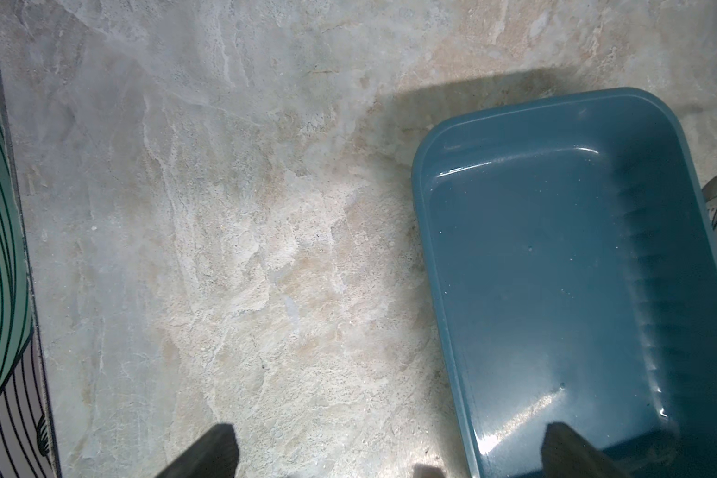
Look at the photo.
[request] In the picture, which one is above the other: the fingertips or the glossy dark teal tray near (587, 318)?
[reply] The glossy dark teal tray near (587, 318)
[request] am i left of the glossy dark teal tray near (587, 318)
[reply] Yes
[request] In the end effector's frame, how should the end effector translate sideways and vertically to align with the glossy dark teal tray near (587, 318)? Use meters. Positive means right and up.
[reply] (0.199, -0.107)
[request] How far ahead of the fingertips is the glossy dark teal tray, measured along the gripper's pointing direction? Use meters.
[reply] 0.191
